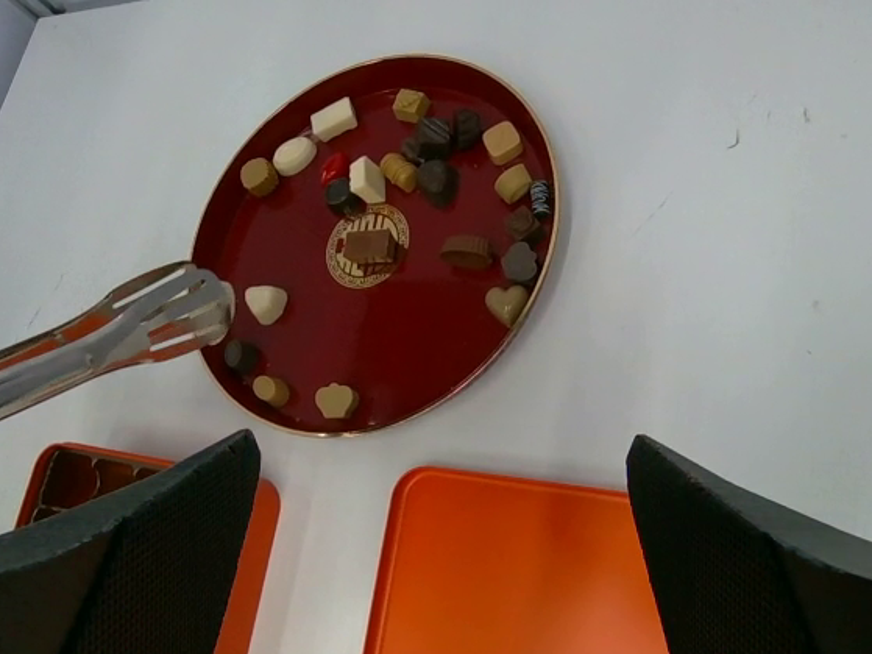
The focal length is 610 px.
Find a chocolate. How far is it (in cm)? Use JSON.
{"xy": [437, 178], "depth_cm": 43.3}
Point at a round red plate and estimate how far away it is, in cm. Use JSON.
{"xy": [406, 339], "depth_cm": 42.5}
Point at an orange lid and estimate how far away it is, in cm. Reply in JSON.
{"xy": [517, 639], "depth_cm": 34.9}
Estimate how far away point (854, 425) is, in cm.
31.9
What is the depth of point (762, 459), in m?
0.330
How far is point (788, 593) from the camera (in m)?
0.078
